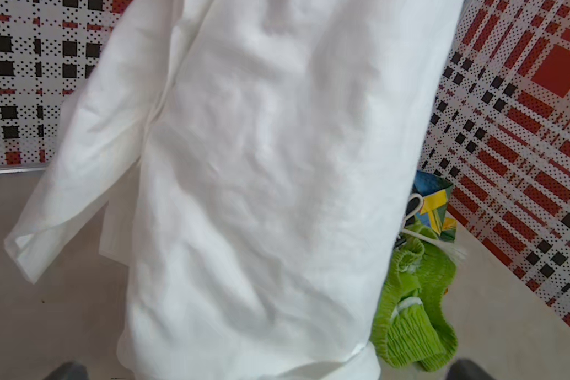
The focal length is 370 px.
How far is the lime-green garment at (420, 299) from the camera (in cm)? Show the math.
True size ~ 15.2 cm
Edges: (410, 363), (430, 244)
Apparent size = sqrt((430 - 410)**2 + (363 - 244)**2) = 121 px
Depth = focal length * true size / apparent size = 370 * 15.2 / 121 = 46.5 cm
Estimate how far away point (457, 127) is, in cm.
86.7
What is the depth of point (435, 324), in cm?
51.0
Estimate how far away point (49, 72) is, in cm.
54.3
